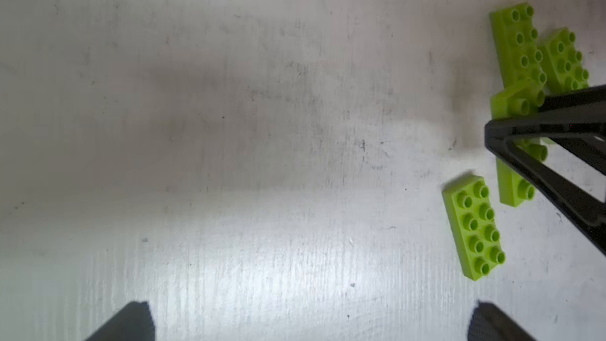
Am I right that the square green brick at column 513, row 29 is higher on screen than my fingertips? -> Yes
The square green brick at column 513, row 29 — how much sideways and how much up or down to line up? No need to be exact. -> Right: 151 mm, up: 44 mm
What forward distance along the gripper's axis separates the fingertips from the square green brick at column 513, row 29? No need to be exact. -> 188 mm
